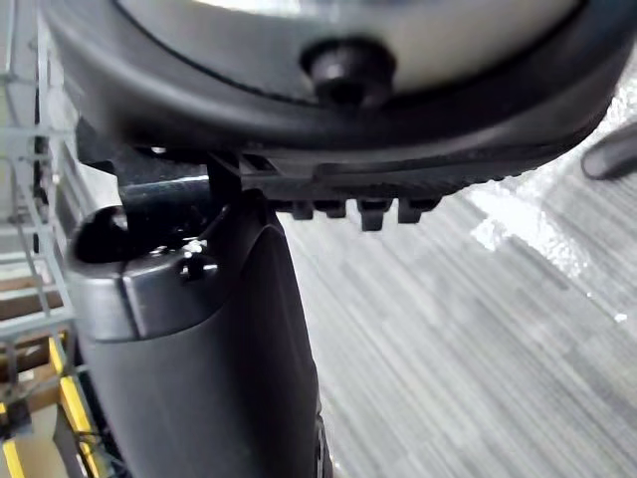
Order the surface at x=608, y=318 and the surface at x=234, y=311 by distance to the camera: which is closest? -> the surface at x=234, y=311
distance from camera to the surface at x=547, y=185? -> 21.4 in
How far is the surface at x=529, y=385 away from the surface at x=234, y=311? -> 32.1 in
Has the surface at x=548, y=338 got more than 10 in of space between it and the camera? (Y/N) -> Y
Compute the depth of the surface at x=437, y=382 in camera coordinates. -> 31.3 in
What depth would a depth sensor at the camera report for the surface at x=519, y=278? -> 24.0 in
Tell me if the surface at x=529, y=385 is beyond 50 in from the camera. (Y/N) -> N
